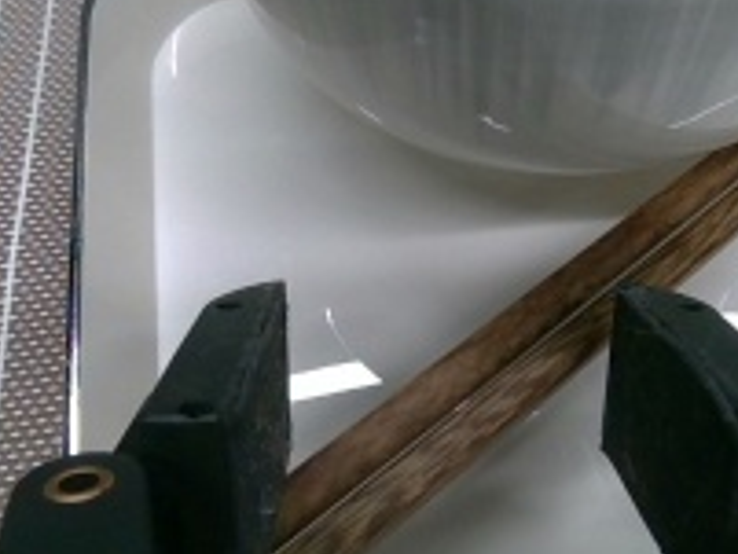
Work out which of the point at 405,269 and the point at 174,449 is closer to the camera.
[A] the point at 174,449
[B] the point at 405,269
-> A
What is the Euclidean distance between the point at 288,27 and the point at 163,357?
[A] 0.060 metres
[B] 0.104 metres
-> A
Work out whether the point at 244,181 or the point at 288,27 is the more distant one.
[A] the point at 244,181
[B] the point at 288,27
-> A
